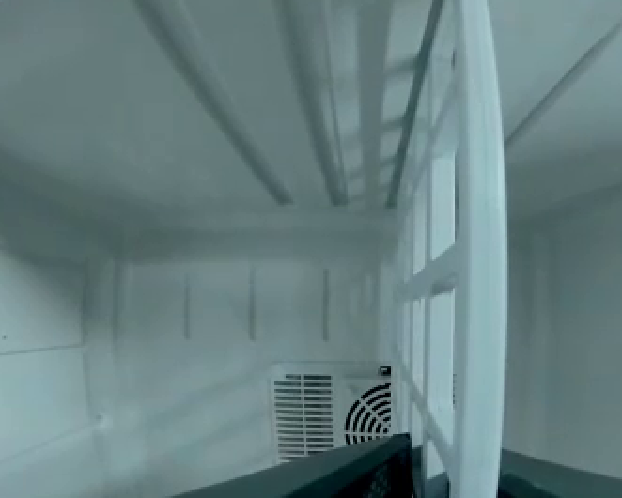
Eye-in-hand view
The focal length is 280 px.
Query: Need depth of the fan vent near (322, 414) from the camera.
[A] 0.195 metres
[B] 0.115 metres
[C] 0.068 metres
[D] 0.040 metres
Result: [A] 0.195 metres
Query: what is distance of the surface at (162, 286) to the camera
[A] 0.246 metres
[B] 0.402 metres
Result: [A] 0.246 metres
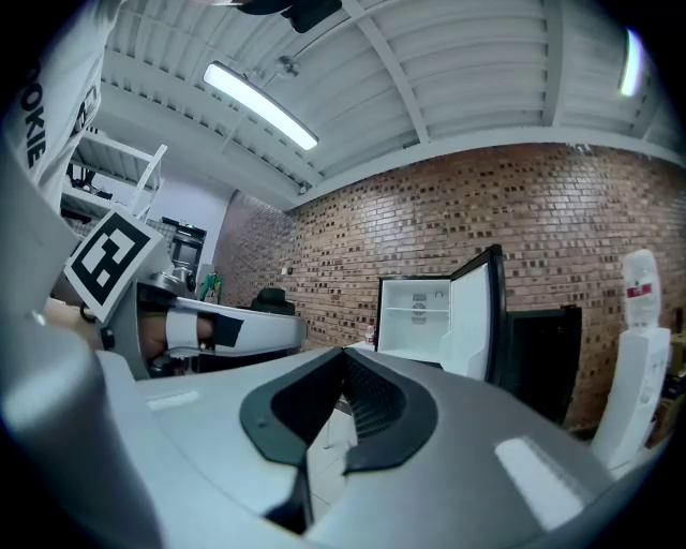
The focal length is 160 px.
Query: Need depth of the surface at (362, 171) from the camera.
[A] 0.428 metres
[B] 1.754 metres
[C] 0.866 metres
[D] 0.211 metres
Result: [B] 1.754 metres
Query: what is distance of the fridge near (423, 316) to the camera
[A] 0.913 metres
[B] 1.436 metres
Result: [A] 0.913 metres
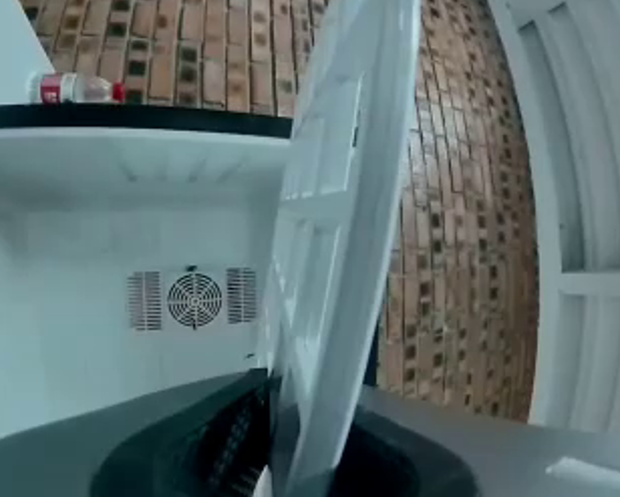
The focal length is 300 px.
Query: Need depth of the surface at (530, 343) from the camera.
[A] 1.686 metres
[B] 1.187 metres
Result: [B] 1.187 metres
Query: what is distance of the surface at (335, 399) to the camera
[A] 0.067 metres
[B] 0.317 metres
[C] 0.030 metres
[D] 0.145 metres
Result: [A] 0.067 metres
